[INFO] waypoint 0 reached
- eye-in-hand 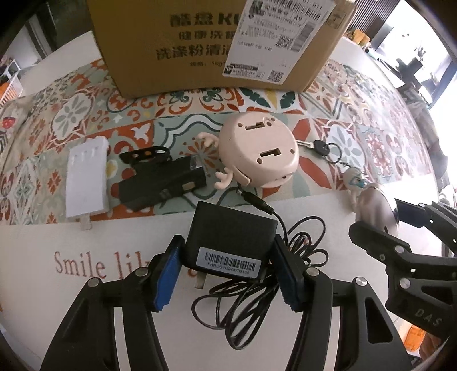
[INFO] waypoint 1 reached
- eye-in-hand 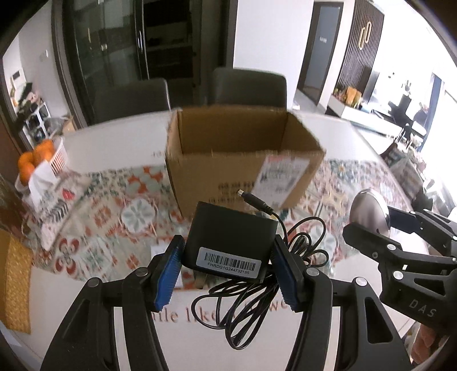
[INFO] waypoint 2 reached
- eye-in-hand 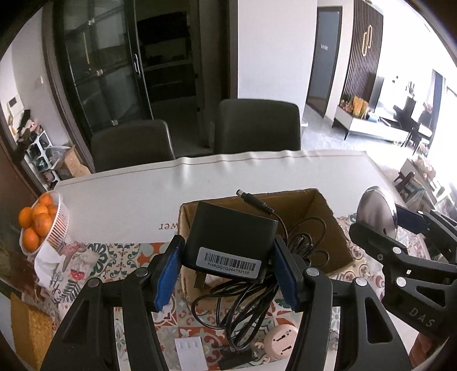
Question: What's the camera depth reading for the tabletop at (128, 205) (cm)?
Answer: 45.3 cm.

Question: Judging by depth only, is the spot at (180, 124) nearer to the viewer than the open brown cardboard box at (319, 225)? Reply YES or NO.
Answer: NO.

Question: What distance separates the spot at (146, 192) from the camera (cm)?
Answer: 48.5 cm.

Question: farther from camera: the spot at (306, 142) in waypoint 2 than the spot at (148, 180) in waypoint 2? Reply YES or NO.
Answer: YES.

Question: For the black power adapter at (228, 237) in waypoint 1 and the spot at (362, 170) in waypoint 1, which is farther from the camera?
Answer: The spot at (362, 170) in waypoint 1.

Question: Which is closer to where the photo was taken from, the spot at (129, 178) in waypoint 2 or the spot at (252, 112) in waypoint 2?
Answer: The spot at (129, 178) in waypoint 2.

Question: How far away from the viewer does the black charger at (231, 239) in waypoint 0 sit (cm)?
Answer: 10.1 cm.

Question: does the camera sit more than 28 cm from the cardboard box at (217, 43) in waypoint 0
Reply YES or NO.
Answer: NO.

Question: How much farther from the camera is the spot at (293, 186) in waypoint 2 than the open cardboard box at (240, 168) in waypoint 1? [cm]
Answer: 24.8 cm.

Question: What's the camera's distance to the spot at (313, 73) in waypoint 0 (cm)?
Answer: 15.7 cm.

